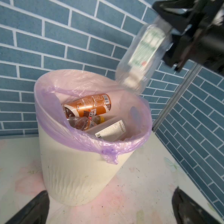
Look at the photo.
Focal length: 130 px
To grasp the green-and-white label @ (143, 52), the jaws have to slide right.
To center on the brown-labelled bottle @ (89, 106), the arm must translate left.
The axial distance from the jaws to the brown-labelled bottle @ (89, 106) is 27.4 cm.
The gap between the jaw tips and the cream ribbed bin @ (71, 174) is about 17.2 cm.
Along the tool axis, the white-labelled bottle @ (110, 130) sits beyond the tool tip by 19.3 cm.
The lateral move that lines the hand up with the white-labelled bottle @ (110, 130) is 0.3 cm to the right.
